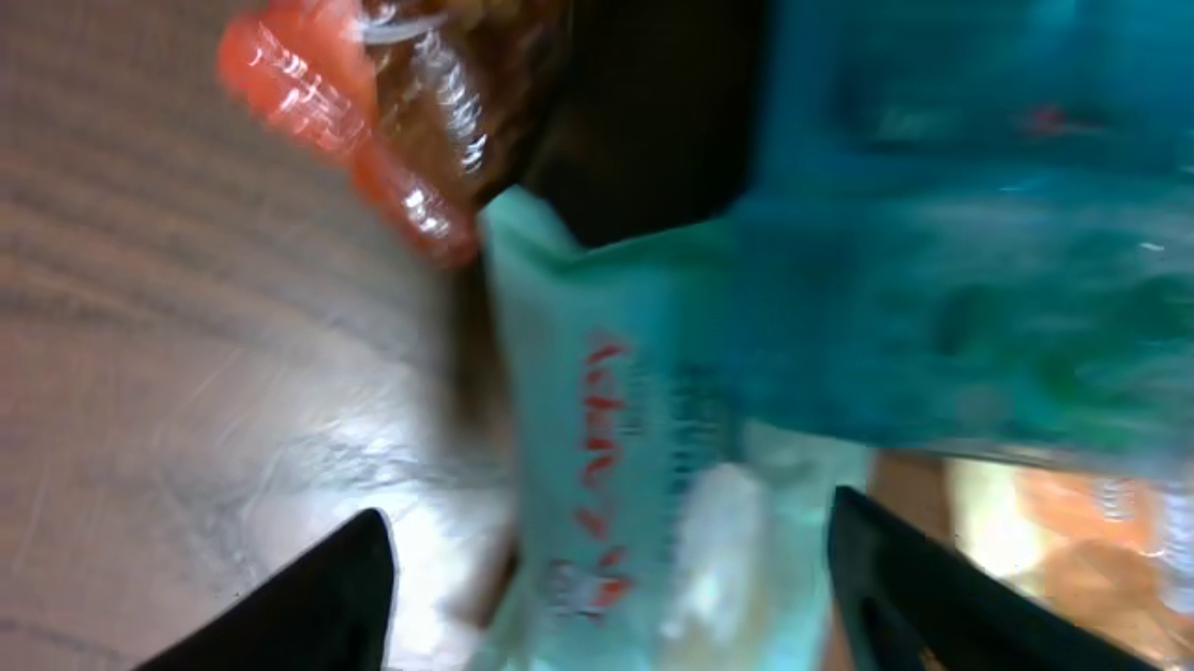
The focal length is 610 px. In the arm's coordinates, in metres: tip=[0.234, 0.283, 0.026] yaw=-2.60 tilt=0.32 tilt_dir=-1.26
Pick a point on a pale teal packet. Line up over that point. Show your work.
Pale teal packet: at (635, 448)
Where the gripper would land: (588, 544)
Offset right in the picture ≈ 0.008 m
Offset up in the picture ≈ 0.015 m
Picture right, in the arm's axes = (cos(yaw), sin(yaw)) = (cos(-2.60), sin(-2.60)) = (-0.857, -0.516)
Picture up, in the arm's axes = (-sin(yaw), cos(yaw)) = (0.516, -0.857)
Move = offset right * picture right + offset up * picture up = 0.008 * (-0.857, -0.516) + 0.015 * (0.516, -0.857) = (0.001, -0.017) m
New position = tip + move = (0.234, 0.283) + (0.001, -0.017) = (0.235, 0.266) m
Length of the move = sqrt(0.001^2 + (-0.017)^2) = 0.017 m
Lined up already (within 0.02 m)? 0.017 < 0.02, so yes
